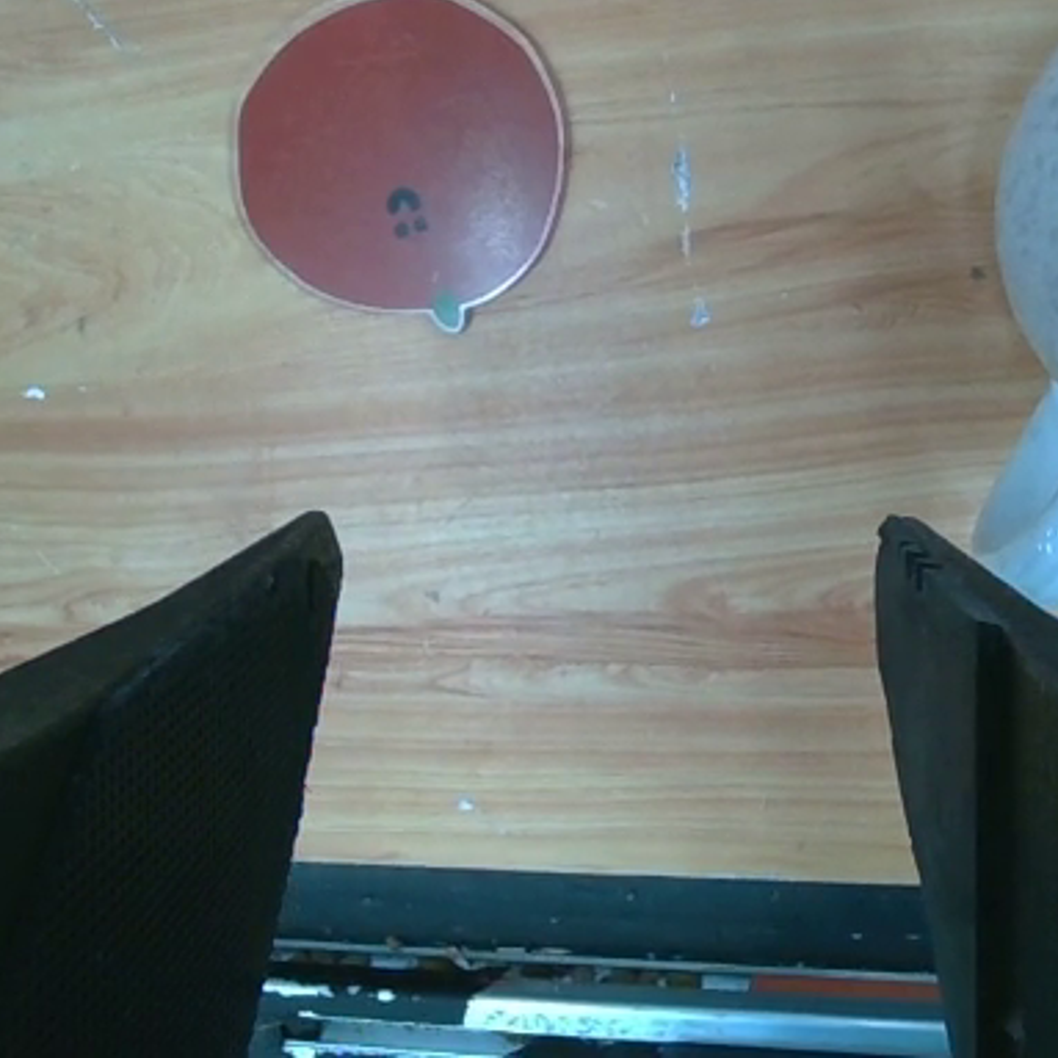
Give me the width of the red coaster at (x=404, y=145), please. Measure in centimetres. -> 8.5 centimetres
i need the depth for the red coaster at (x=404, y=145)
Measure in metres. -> 0.293 metres
